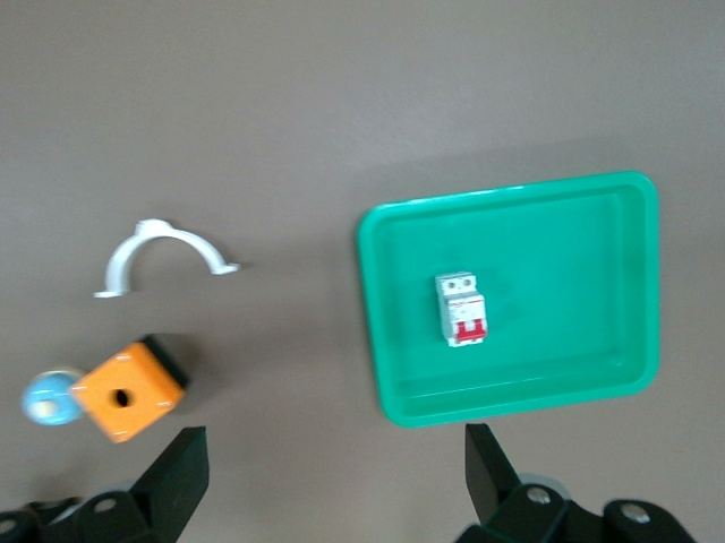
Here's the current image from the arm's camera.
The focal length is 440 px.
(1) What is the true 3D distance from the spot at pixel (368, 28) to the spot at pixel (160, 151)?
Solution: 256 mm
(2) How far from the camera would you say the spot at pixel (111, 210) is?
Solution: 477 mm
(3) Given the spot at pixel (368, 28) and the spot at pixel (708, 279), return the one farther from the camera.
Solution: The spot at pixel (708, 279)
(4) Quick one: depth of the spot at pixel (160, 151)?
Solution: 468 mm
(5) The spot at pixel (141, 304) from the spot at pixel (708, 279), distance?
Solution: 670 mm
